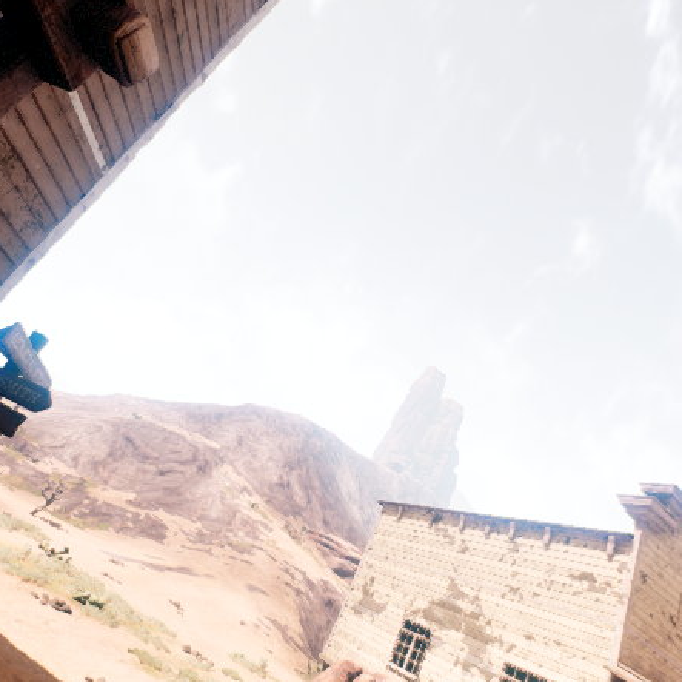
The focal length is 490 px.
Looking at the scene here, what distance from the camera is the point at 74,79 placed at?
2073mm

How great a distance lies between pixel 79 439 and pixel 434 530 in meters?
34.6

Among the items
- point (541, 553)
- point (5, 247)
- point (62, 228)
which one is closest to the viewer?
point (5, 247)

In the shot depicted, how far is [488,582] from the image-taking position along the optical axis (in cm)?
1463

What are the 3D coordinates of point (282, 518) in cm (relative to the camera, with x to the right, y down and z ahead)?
(-564, 1678, 4512)

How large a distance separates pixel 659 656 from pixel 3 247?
51.3 feet

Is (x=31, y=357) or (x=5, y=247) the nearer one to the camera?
(x=5, y=247)

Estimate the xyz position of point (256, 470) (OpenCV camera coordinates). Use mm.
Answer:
(-9345, 14200, 52190)

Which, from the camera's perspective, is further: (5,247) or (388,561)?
(388,561)

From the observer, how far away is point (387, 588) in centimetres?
1741

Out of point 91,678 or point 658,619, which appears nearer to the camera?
point 91,678

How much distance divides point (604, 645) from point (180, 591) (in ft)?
52.2

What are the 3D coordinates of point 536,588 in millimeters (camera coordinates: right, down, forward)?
(5290, 6828, 13453)

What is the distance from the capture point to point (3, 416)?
514cm

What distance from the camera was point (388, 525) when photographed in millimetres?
19530

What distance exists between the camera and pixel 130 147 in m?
5.68

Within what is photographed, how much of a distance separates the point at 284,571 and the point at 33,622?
83.1 feet

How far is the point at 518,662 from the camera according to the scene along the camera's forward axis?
12522 mm

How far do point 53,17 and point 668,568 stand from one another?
637 inches

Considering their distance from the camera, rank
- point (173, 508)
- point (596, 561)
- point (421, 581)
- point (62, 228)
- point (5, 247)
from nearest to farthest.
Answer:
point (5, 247)
point (62, 228)
point (596, 561)
point (421, 581)
point (173, 508)

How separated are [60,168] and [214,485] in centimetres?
3899

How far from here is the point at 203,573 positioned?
81.1ft

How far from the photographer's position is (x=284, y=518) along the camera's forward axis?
45.4 meters
